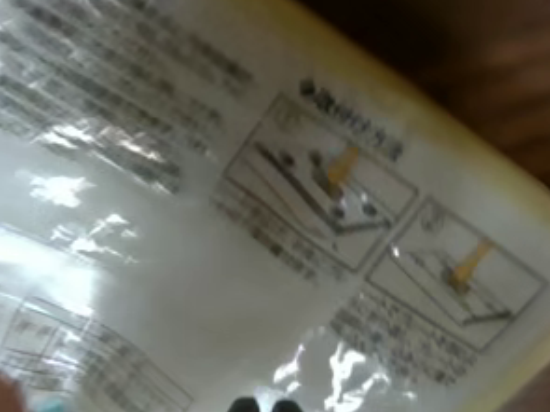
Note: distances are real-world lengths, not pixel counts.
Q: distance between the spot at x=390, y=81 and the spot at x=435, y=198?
I'd say 0.024 metres.
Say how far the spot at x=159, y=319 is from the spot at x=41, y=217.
About 0.031 metres apart.
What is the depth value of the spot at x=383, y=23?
The depth is 0.118 metres.
